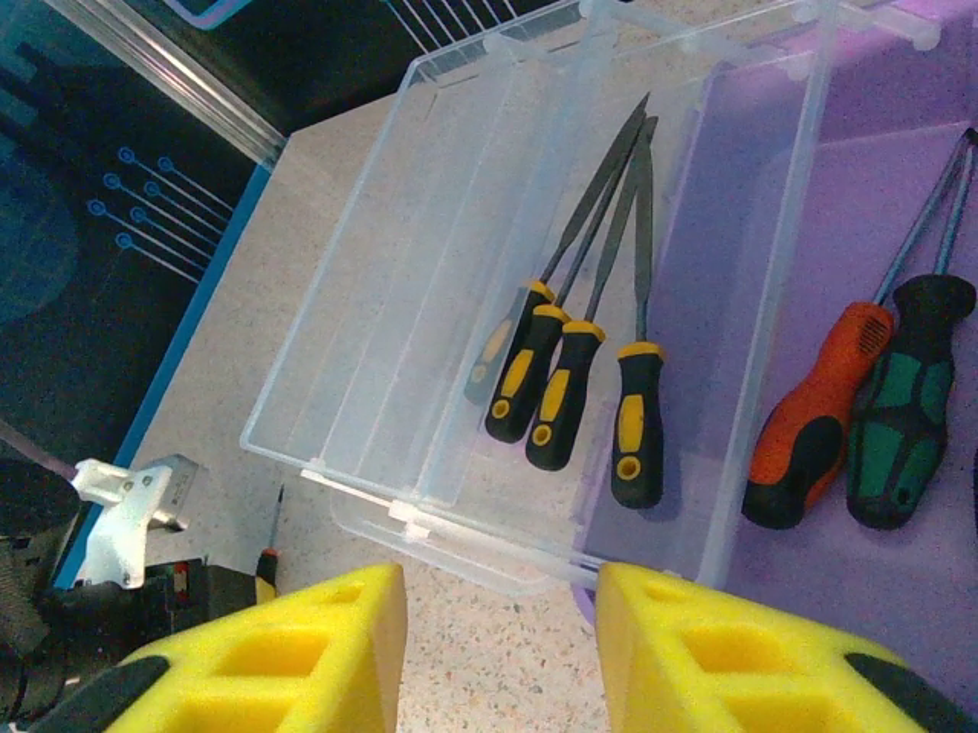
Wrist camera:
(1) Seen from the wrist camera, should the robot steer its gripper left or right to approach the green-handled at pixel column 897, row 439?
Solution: Right
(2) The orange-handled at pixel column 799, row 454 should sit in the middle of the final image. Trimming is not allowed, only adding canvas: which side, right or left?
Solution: Right
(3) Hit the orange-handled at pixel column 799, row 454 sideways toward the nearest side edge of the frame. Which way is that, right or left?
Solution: Right
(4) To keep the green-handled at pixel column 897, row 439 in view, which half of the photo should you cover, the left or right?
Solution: Left
